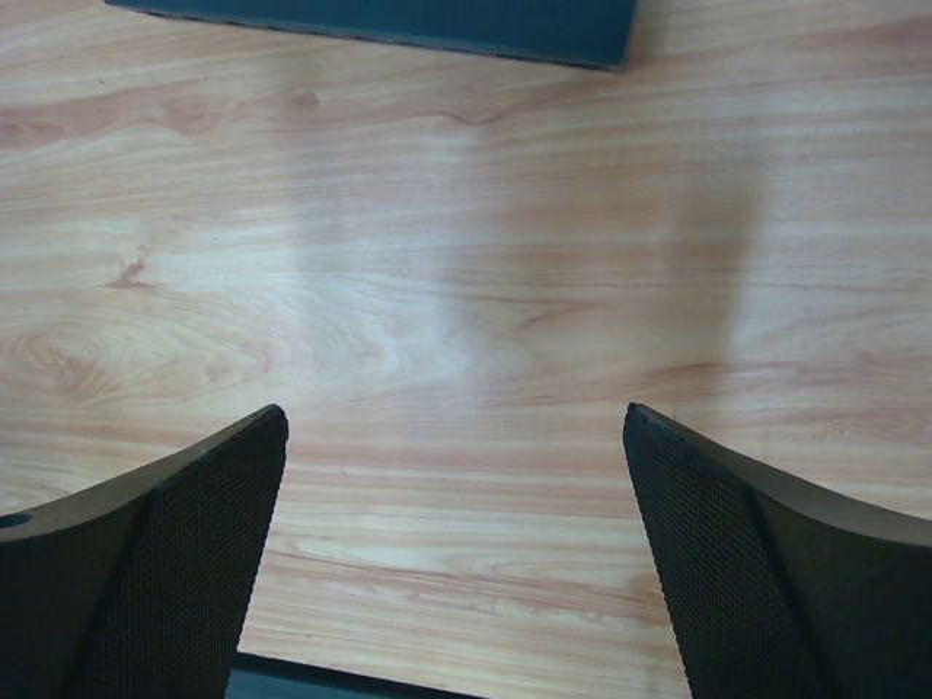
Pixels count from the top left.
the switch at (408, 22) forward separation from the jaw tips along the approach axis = 8.5 cm.
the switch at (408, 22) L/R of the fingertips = Left.
